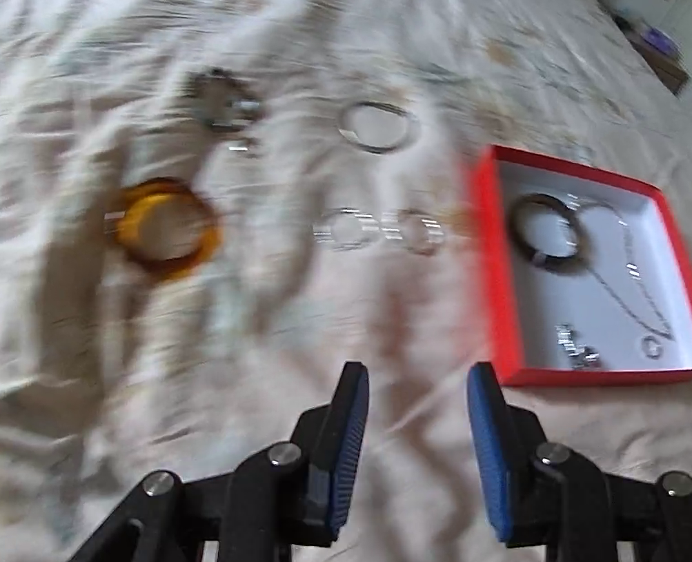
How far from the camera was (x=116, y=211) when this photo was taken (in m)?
0.271

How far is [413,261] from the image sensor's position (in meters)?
0.308

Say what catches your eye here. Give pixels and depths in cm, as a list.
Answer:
- box (489,274): 30.1 cm

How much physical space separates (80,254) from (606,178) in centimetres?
45.7

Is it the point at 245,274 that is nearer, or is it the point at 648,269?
the point at 245,274

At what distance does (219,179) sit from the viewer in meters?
0.317

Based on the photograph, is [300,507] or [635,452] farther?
[635,452]

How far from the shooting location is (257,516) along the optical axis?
0.065m

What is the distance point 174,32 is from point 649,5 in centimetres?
217.5

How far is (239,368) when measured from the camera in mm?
246

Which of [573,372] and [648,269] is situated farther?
[648,269]

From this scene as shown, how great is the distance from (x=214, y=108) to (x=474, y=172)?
0.240m

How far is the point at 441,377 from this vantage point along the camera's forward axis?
0.884ft

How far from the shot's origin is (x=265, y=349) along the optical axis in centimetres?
25.3

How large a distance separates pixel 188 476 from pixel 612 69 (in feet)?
3.005

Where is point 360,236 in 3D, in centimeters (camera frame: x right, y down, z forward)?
(1.0, -3.2, 31.2)

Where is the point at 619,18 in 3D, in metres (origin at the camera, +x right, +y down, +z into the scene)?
(1.146, -1.161, 1.296)

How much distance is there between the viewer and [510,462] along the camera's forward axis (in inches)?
2.89
